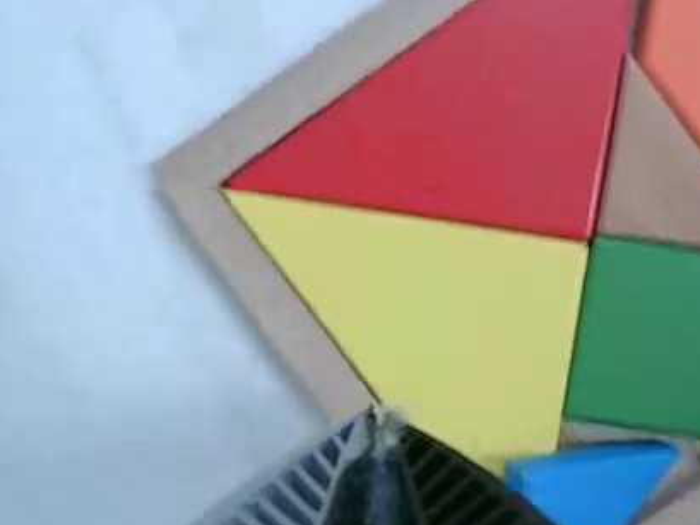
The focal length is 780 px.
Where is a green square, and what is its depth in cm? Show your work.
Position in the image: (675, 320)
Edge pixels: (658, 430), (687, 248)
Apparent size = √((687 − 658)² + (430 − 248)²) = 184 px
True size ≈ 3.2 cm
Depth = focal length × true size / apparent size = 780 × 3.2 / 184 = 13.6 cm
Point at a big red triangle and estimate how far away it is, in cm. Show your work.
Position in the image: (481, 127)
Edge pixels: (431, 33), (578, 238)
Apparent size = √((578 − 431)² + (238 − 33)²) = 252 px
True size ≈ 4.3 cm
Depth = focal length × true size / apparent size = 780 × 4.3 / 252 = 13.3 cm
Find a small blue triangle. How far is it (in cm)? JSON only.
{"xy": [591, 491], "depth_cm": 13.4}
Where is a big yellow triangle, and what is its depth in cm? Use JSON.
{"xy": [450, 315], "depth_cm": 13.5}
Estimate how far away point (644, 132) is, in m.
0.13
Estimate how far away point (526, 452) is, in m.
0.14
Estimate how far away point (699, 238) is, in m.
0.13
